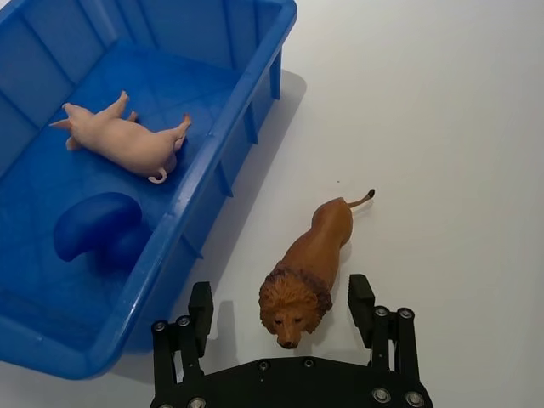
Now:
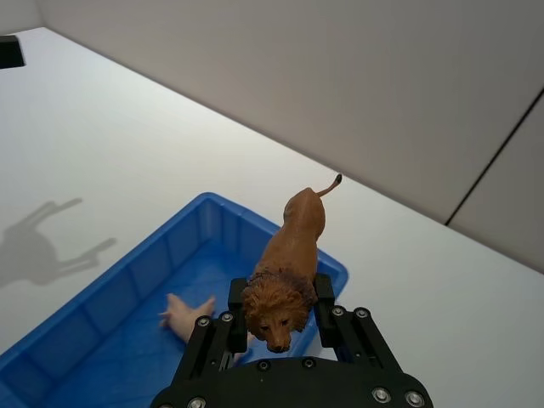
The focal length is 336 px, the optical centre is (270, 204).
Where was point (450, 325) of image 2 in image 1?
[446, 72]
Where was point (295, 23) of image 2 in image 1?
out of view
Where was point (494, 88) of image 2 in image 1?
out of view
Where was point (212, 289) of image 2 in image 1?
[134, 96]
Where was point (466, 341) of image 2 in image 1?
[468, 84]
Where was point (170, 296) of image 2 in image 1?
[67, 106]
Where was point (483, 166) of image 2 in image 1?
out of view
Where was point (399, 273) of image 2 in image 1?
[375, 28]
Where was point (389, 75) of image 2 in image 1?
out of view
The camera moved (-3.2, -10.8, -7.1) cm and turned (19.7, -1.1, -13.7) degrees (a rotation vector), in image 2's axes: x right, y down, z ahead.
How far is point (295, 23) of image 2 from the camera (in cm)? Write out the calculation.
In image 1: out of view, so can't triangulate
Estimated depth: about 44.0 cm
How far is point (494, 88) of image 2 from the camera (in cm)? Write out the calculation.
In image 1: out of view, so can't triangulate
Estimated depth: about 35.7 cm
